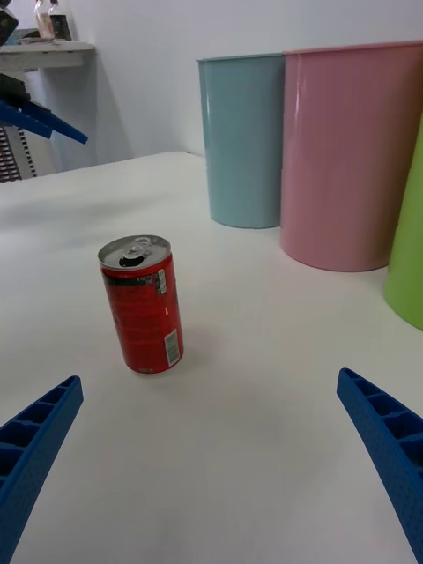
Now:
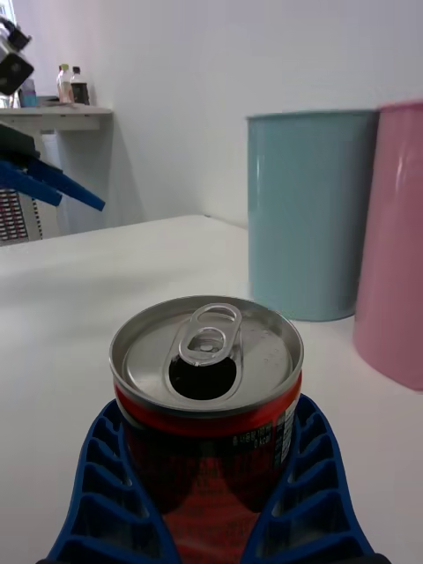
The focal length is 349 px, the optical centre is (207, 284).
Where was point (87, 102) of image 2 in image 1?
[69, 37]
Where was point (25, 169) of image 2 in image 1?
[20, 109]
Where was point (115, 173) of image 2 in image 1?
[101, 112]
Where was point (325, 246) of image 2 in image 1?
[261, 168]
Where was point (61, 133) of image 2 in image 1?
[45, 71]
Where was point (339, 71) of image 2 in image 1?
[292, 10]
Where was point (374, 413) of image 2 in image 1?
[280, 282]
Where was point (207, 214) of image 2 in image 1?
[188, 151]
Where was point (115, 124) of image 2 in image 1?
[98, 60]
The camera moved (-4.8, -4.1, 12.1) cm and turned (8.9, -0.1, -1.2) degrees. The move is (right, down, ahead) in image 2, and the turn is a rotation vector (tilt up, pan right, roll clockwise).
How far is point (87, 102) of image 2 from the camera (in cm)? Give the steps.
Match in image 1: (69, 37)
Lens distortion: too large to triangulate
Depth by eye ≈ 153.2 cm
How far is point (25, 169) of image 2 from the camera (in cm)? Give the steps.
Match in image 1: (20, 109)
Lens distortion: too large to triangulate
Depth by eye ≈ 40.0 cm
